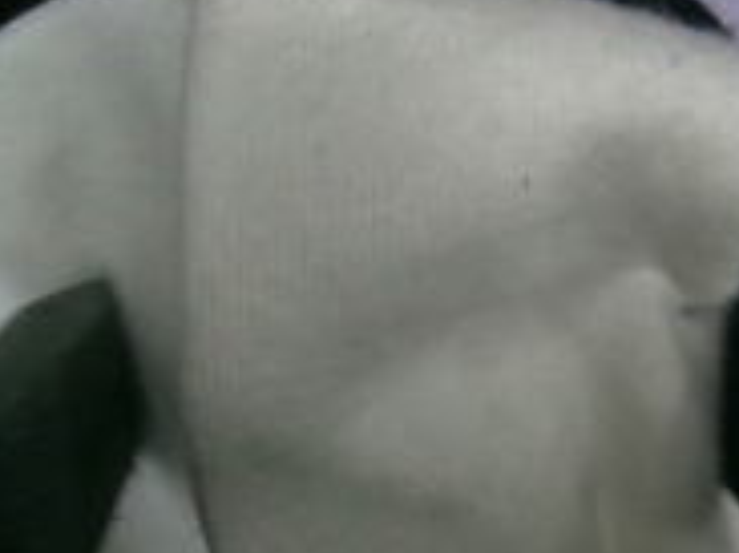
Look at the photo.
Is the separation between the spot at (x=438, y=106) and the camera under 10 centimetres?
(A) No
(B) Yes
B
What distance separates the spot at (x=349, y=252) from the camera?
(A) 7.4 centimetres
(B) 1.8 centimetres
(C) 15.0 centimetres
(D) 3.6 centimetres
A
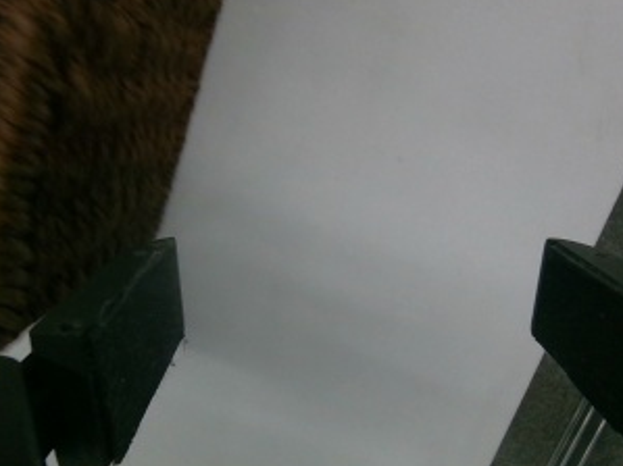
Is the separation between the spot at (x=223, y=30) and the camera under 33 centimetres?
(A) No
(B) Yes
B
What distance separates the spot at (x=182, y=169) from the camera?
(A) 14.5 centimetres
(B) 9.8 centimetres
(C) 21.4 centimetres
(D) 6.6 centimetres
C
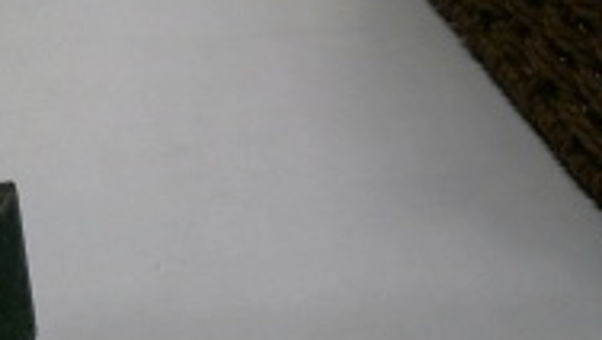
Is the separation between the spot at (x=148, y=142) and the camera under 30 centimetres?
(A) Yes
(B) No
A
What distance separates the spot at (x=46, y=267) from the camera?
(A) 4.2 centimetres
(B) 8.8 centimetres
(C) 18.5 centimetres
C
